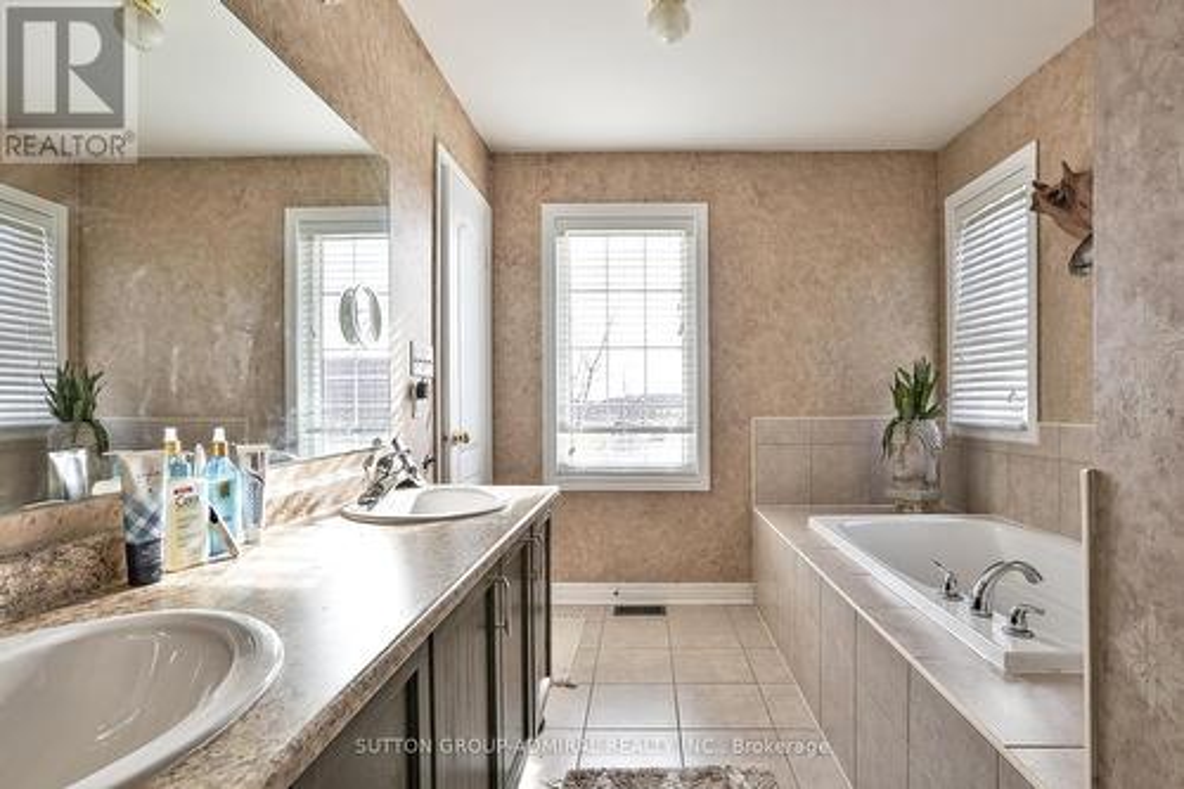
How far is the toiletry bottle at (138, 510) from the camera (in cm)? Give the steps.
Endpoints: (139, 451), (149, 584)
True size ~ 22.0 cm
Apparent size = sqrt((149 - 139)**2 + (584 - 451)**2) = 133 px
Focal length ~ 680 px
Depth = focal length * true size / apparent size = 680 * 22.0 / 133 = 112.5 cm
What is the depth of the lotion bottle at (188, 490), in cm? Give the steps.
Endpoints: (174, 427), (173, 572)
True size ~ 25.6 cm
Apparent size = sqrt((174 - 173)**2 + (572 - 427)**2) = 145 px
Depth = focal length * true size / apparent size = 680 * 25.6 / 145 = 120.1 cm
